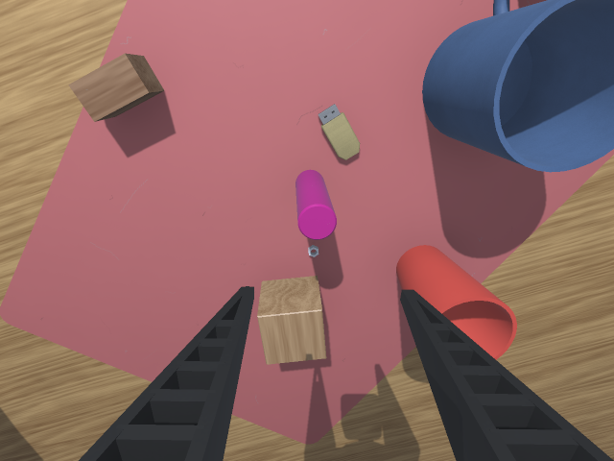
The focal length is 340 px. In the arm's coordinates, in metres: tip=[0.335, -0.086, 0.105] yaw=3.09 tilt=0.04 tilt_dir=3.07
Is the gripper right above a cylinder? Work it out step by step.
Cylinder: at (314, 206)
Spot straight below the gripper: (305, 166)
Offset right in the image: about 0.002 m
Offset up in the image: about -0.005 m
Image right, in the arm's axes = (cos(yaw), sin(yaw)) = (cos(3.09), sin(3.09)) = (-0.999, 0.052)
Image up, in the arm's axes = (-sin(yaw), cos(yaw)) = (-0.052, -0.999)
Move = offset right * image right + offset up * image up = 0.002 * (-0.999, 0.052) + (-0.005) * (-0.052, -0.999) = (-0.002, 0.005) m
New position = tip + move = (0.335, -0.086) + (-0.002, 0.005) = (0.333, -0.081) m
Length of the move = sqrt((-0.002)^2 + 0.005^2) = 0.005 m
Lined up (within 0.02 m)? 0.005 < 0.02, so yes
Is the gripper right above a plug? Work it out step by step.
Plug: at (339, 133)
Spot straight below the gripper: (305, 166)
Offset right in the image: about 0.028 m
Offset up in the image: about 0.029 m
Image right, in the arm's axes = (cos(yaw), sin(yaw)) = (cos(3.09), sin(3.09)) = (-0.999, 0.052)
Image up, in the arm's axes = (-sin(yaw), cos(yaw)) = (-0.052, -0.999)
Move = offset right * image right + offset up * image up = 0.028 * (-0.999, 0.052) + 0.029 * (-0.052, -0.999) = (-0.029, -0.028) m
New position = tip + move = (0.335, -0.086) + (-0.029, -0.028) = (0.306, -0.114) m
Length of the move = sqrt((-0.029)^2 + (-0.028)^2) = 0.040 m
Lined up (within 0.02 m)? 0.040 >= 0.02, so no
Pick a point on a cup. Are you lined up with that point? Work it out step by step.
Cup: at (456, 289)
Spot straight below the gripper: (305, 166)
Offset right in the image: about 0.110 m
Offset up in the image: about -0.069 m
Image right, in the arm's axes = (cos(yaw), sin(yaw)) = (cos(3.09), sin(3.09)) = (-0.999, 0.052)
Image up, in the arm's axes = (-sin(yaw), cos(yaw)) = (-0.052, -0.999)
Move = offset right * image right + offset up * image up = 0.110 * (-0.999, 0.052) + (-0.069) * (-0.052, -0.999) = (-0.106, 0.075) m
New position = tip + move = (0.335, -0.086) + (-0.106, 0.075) = (0.229, -0.011) m
Length of the move = sqrt((-0.106)^2 + 0.075^2) = 0.130 m
Lined up (within 0.02 m)? 0.130 >= 0.02, so no
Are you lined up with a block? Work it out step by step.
Block: at (292, 320)
Spot straight below the gripper: (305, 166)
Offset right in the image: about -0.011 m
Offset up in the image: about -0.122 m
Image right, in the arm's axes = (cos(yaw), sin(yaw)) = (cos(3.09), sin(3.09)) = (-0.999, 0.052)
Image up, in the arm's axes = (-sin(yaw), cos(yaw)) = (-0.052, -0.999)
Move = offset right * image right + offset up * image up = -0.011 * (-0.999, 0.052) + (-0.122) * (-0.052, -0.999) = (0.017, 0.121) m
New position = tip + move = (0.335, -0.086) + (0.017, 0.121) = (0.352, 0.035) m
Length of the move = sqrt(0.017^2 + 0.121^2) = 0.122 m
Lined up (within 0.02 m)? 0.122 >= 0.02, so no
